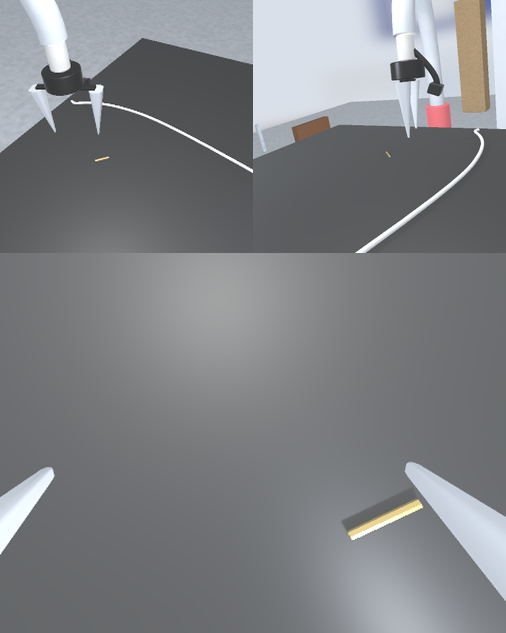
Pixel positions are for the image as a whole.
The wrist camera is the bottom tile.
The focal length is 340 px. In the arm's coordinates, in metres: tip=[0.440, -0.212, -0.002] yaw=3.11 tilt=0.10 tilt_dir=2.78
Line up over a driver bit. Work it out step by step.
Driver bit: pixel (385, 519)
Where the gripper would land: (218, 428)
Gap right in the image ≈ 0.072 m
Gap up in the image ≈ -0.048 m
Image right, in the arm's axes = (cos(yaw), sin(yaw)) = (cos(3.11), sin(3.11)) = (-1.000, 0.032)
Image up, in the arm's axes = (-sin(yaw), cos(yaw)) = (-0.032, -1.000)
Move = gap right × image right + gap up × image up = 0.072 × (-1.000, 0.032) + (-0.048) × (-0.032, -1.000) = (-0.070, 0.050) m
Goal = tip + move = (0.440, -0.212) + (-0.070, 0.050) = (0.370, -0.162) m
Distance to move = √((-0.070)² + 0.050²) = 0.086 m
Lined up to begin with (within 0.02 m)? 0.086 ≥ 0.02, so no
